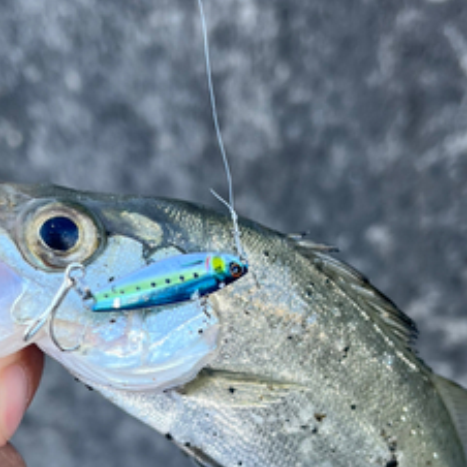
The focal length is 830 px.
Q: How far is point (36, 294) away from the fishing lure located at (145, 288)?
A: approx. 1.9 centimetres
Q: How far from the camera would you say the fishing lure located at (145, 288) is?
A: approx. 14.9 centimetres
Q: Could you tell me how far apart the treble hook located at (54, 304) and point (48, 306) really are?
A: approx. 0.1 centimetres
Q: Camera distance of point (36, 294)?
A: approx. 14.7 centimetres
Q: What's the z-distance of the treble hook located at (54, 304) from the camera?
A: approx. 14.7 centimetres
Q: Is point (224, 362) nearer than 20 centimetres to the camera or not?
A: yes
